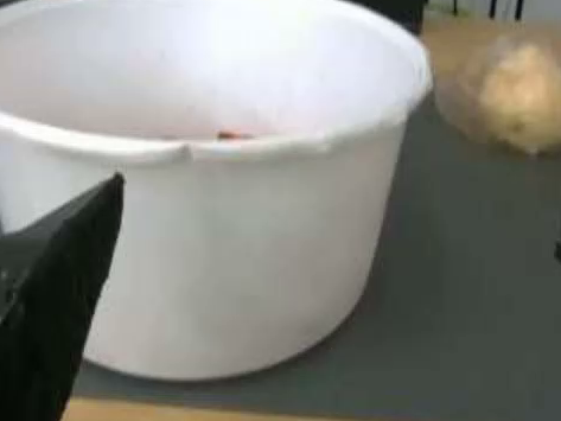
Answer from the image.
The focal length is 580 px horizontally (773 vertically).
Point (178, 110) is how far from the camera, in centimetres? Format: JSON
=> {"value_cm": 38.8}
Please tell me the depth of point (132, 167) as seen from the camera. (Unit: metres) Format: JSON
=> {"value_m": 0.198}
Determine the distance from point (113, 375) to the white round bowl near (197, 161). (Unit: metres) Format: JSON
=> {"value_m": 0.100}
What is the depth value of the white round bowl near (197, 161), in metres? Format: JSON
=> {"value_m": 0.197}
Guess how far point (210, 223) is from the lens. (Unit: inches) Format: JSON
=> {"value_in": 8.3}
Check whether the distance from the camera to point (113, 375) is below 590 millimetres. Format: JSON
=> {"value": true}
